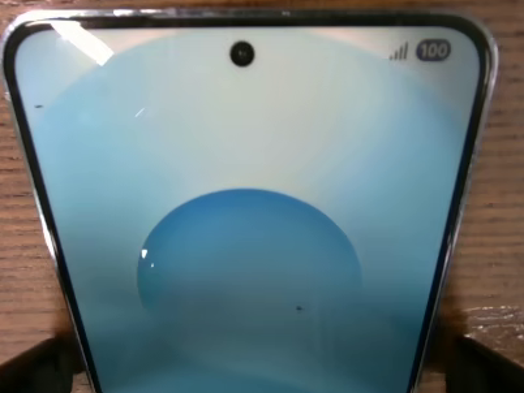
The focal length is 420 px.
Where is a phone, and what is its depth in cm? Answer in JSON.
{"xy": [250, 138], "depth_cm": 6.8}
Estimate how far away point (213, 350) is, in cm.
9.0
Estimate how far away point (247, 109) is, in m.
0.066
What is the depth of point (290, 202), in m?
0.073
